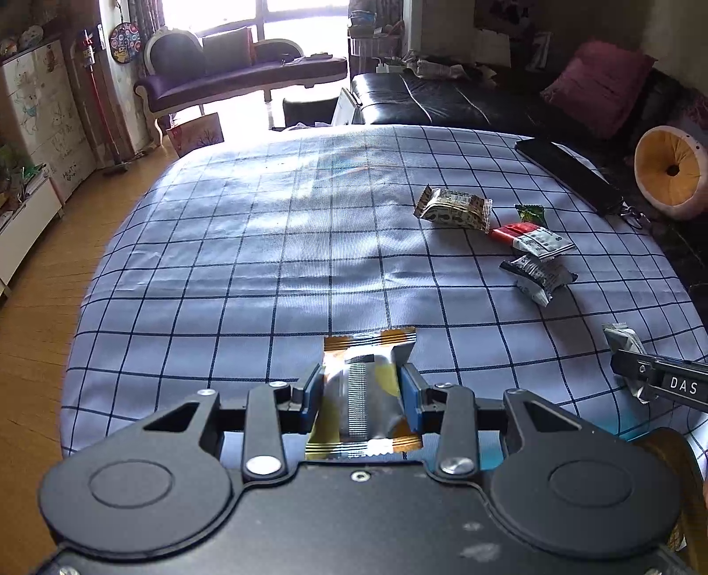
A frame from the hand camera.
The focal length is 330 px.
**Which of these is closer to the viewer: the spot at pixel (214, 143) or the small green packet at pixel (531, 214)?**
the small green packet at pixel (531, 214)

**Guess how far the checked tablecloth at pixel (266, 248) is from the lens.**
27.8 centimeters

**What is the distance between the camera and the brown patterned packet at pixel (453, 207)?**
28.5 centimeters

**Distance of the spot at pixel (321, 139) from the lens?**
39.9 centimeters

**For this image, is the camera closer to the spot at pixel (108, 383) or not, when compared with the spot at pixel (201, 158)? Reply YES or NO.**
YES

